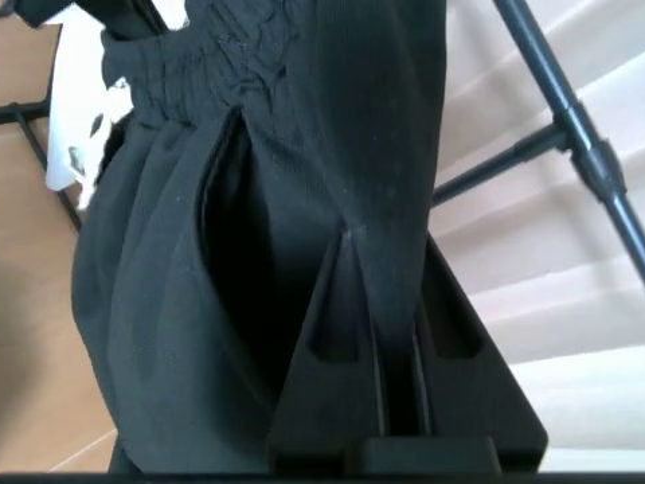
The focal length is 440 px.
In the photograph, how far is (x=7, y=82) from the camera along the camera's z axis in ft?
3.90

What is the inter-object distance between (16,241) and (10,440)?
46.7 cm

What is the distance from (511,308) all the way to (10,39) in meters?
1.46

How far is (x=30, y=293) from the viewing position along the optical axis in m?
1.10

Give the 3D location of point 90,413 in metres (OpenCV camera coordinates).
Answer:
(-0.579, 0.430, 1.103)

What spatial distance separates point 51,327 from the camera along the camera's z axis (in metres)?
1.11

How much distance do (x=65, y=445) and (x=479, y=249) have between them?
1056 mm

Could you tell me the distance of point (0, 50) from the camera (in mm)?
1201

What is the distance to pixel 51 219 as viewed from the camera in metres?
1.17

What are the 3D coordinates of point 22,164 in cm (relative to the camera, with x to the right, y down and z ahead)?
(-78.2, -20.2, 115.9)

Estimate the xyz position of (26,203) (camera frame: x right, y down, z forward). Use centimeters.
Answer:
(-76.1, -9.9, 114.4)

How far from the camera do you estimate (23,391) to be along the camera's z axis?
1.04 m

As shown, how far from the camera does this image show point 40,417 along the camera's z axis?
1042mm

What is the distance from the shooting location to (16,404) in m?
1.02

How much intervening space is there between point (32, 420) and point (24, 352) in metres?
0.16

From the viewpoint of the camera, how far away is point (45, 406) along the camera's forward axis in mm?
1053
